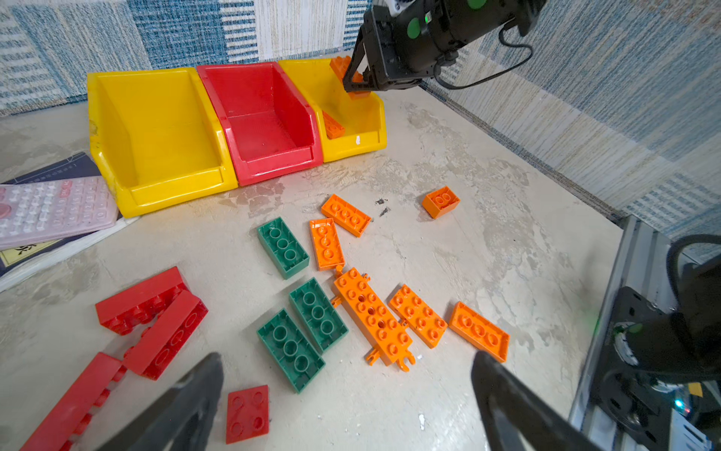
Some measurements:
From the lens, the spot at pixel (478, 129) is about 0.569 m away.
The depth at the spot at pixel (288, 209) is 0.348 m.
The camera's distance to the spot at pixel (336, 103) comes out to 0.499 m.
The distance from the camera to the spot at pixel (424, 348) is 0.277 m.
Going straight from the spot at pixel (336, 103) to the spot at pixel (383, 169) covers 0.170 m.
In this image, the depth of the spot at pixel (383, 169) is roughly 0.431 m.
